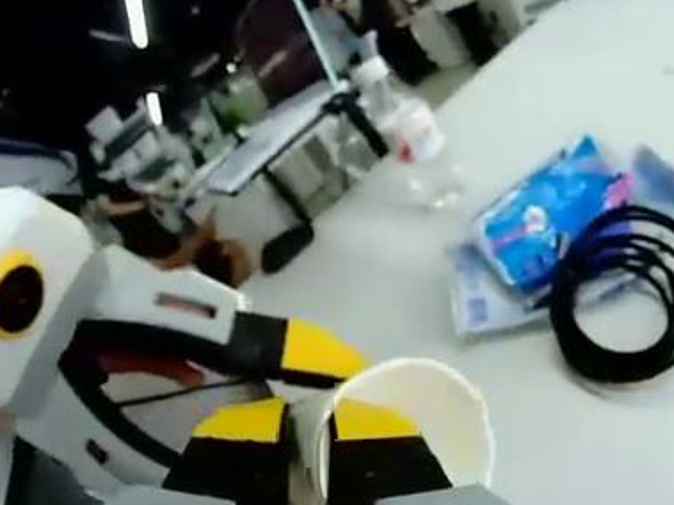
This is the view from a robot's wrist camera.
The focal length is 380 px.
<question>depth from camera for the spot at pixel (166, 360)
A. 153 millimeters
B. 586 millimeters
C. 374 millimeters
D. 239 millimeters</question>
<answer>A. 153 millimeters</answer>
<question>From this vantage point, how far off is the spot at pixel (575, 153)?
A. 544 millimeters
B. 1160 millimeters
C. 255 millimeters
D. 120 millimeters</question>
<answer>C. 255 millimeters</answer>
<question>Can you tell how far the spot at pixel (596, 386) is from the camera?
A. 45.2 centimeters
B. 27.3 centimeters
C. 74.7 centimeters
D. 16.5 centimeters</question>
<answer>D. 16.5 centimeters</answer>
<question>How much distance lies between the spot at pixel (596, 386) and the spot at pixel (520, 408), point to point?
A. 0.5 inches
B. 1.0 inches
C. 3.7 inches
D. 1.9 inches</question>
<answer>D. 1.9 inches</answer>
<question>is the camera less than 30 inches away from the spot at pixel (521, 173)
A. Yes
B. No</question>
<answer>A. Yes</answer>
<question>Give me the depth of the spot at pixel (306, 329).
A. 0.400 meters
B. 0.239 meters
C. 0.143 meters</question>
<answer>C. 0.143 meters</answer>
